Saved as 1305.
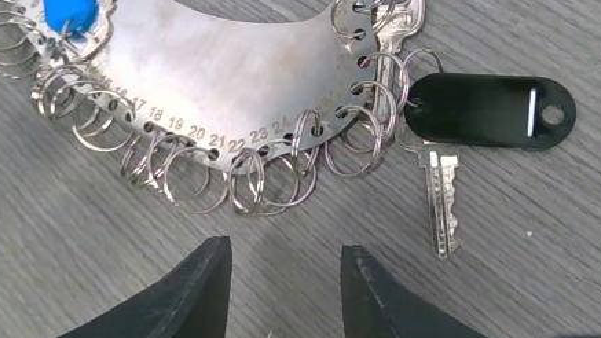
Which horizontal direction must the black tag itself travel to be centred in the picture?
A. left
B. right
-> A. left
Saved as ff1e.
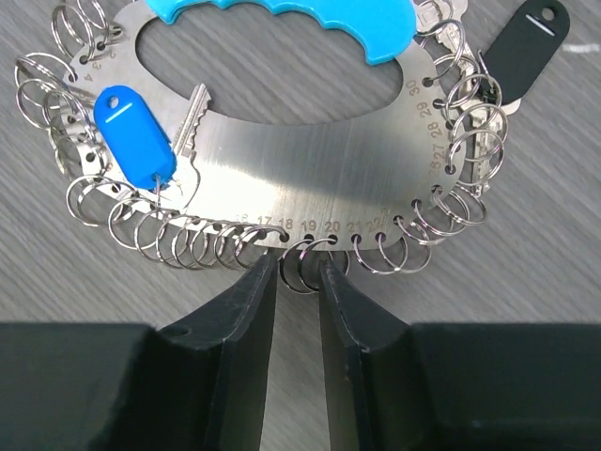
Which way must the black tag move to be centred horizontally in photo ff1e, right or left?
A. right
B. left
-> B. left
